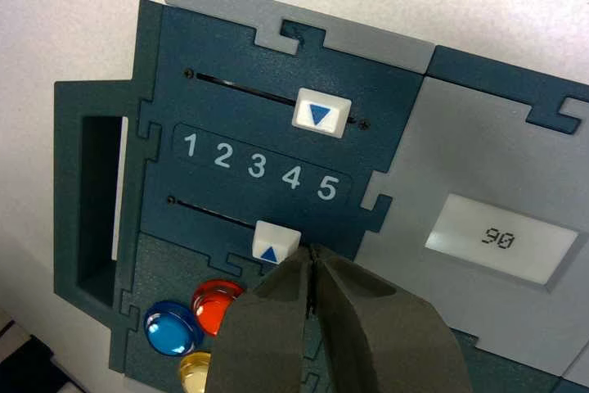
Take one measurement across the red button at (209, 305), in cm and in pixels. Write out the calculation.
True span ≈ 2.4 cm
Edge pixels: (199, 323), (225, 281)
Span in pixels = sqrt((225 - 199)^2 + (323 - 281)^2) = 49 px
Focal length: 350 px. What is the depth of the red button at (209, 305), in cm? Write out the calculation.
Distance = focal length * true span / span in pixels = 350 * 2.4 / 49 = 17.1 cm
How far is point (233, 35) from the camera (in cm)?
12.8
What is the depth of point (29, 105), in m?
0.26
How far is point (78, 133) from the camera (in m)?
0.16
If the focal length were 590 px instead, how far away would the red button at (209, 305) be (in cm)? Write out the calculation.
Distance = focal length * true span / span in pixels = 590 * 2.4 / 49 = 28.9 cm
